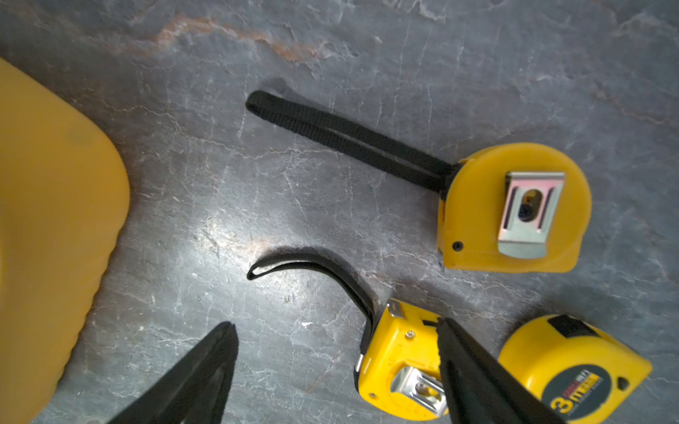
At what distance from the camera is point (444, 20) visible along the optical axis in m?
0.11

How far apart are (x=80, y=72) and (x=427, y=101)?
185mm

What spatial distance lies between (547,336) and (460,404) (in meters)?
0.08

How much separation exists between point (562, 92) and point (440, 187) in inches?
2.76

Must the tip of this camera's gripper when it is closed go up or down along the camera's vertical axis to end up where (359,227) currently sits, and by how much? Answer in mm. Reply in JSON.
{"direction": "up", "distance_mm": 40}

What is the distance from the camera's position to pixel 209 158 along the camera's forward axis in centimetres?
13.4

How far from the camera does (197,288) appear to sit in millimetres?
152

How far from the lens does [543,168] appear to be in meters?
0.10

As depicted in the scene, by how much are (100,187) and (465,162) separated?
175 millimetres

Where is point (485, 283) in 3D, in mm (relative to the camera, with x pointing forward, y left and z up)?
(140, -89, -42)

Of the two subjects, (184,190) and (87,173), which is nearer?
(87,173)

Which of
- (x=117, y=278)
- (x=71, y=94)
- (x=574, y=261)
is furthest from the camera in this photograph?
(x=117, y=278)

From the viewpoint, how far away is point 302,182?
0.13 metres

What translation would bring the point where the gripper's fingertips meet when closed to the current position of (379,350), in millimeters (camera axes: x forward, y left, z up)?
(36, -24, -23)

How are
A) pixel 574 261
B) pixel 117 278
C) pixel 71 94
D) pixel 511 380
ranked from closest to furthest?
pixel 511 380 < pixel 574 261 < pixel 71 94 < pixel 117 278

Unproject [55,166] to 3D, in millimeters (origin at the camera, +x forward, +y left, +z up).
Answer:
(94, 111, 15)

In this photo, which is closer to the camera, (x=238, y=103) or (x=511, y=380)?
(x=511, y=380)

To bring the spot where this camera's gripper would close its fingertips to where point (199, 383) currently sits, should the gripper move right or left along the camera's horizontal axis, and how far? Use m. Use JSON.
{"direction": "left", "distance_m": 0.042}

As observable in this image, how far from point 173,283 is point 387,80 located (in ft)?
0.56

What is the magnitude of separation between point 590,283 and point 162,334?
268 mm

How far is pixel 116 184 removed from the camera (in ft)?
0.41

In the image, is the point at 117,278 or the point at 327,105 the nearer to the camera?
the point at 327,105

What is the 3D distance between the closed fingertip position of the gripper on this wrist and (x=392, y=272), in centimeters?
5.9

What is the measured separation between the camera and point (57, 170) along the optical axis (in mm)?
94

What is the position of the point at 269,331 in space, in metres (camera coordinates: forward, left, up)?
(0.156, 0.043, -0.077)

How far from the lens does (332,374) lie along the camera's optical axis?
0.16 meters

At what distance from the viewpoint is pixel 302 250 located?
142mm
